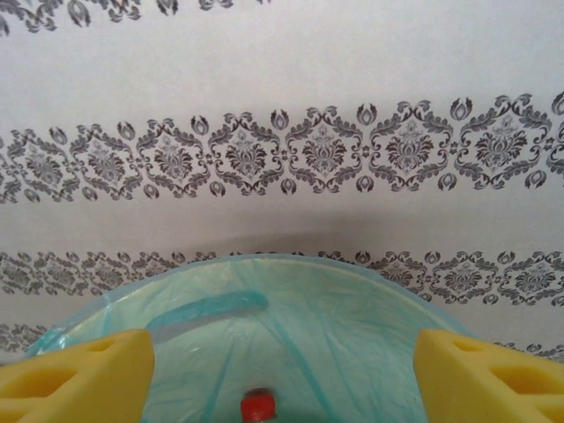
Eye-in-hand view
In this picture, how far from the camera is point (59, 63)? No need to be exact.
Depth: 0.24 m.
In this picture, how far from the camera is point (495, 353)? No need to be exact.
Depth: 0.07 m.
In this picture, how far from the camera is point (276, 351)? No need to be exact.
Depth: 0.28 m.
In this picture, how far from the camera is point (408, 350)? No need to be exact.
Depth: 0.20 m.
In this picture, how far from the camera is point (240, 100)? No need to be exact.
Depth: 0.24 m.
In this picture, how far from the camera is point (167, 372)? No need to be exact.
Depth: 0.26 m.
